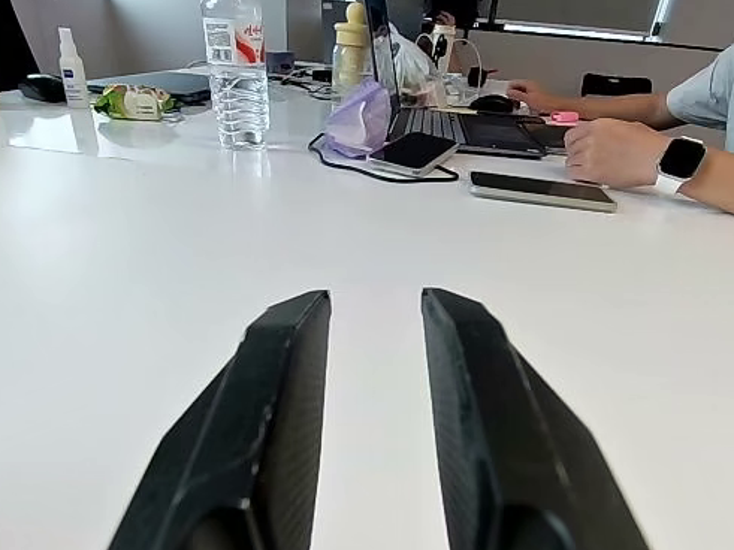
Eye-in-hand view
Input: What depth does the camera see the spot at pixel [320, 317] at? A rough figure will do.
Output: 91 millimetres
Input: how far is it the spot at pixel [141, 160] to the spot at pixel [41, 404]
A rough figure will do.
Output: 407 millimetres
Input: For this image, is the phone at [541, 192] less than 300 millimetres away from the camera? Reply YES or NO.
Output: NO
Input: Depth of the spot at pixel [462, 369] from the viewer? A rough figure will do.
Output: 67 millimetres
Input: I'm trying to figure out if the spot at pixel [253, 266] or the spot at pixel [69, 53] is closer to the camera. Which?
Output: the spot at pixel [253, 266]
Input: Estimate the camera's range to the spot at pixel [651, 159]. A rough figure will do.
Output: 535 millimetres
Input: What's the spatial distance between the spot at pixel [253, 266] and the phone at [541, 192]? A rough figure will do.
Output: 354 millimetres
